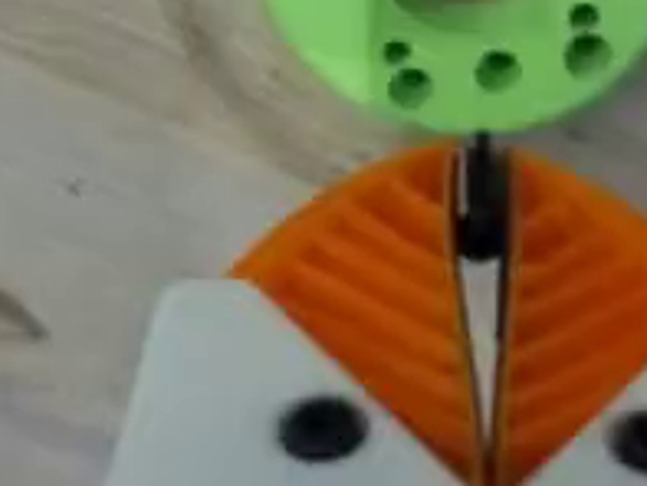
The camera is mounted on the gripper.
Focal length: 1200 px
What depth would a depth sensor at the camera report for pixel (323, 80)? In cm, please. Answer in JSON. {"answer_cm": 28}
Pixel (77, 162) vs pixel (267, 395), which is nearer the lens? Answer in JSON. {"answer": "pixel (267, 395)"}
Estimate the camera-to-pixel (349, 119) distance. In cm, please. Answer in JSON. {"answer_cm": 28}
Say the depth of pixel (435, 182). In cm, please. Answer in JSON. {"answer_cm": 19}
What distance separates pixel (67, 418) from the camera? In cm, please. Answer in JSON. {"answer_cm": 35}
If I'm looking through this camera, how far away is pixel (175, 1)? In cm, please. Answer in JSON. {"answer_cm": 27}
